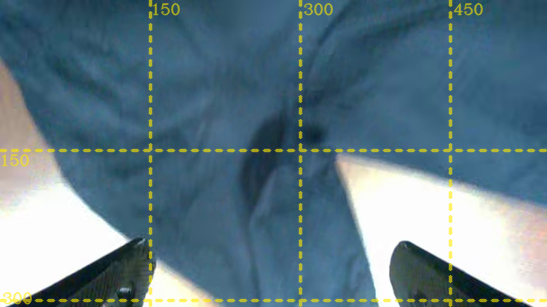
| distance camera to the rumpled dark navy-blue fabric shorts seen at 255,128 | 27.5 centimeters |
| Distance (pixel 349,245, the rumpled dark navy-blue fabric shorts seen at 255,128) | 15.4 centimeters |
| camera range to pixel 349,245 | 28.6 centimeters |
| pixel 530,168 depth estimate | 24.1 centimeters |
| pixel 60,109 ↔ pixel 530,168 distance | 47.4 centimeters |
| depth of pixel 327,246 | 29.0 centimeters |
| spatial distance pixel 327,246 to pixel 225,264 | 11.9 centimeters |
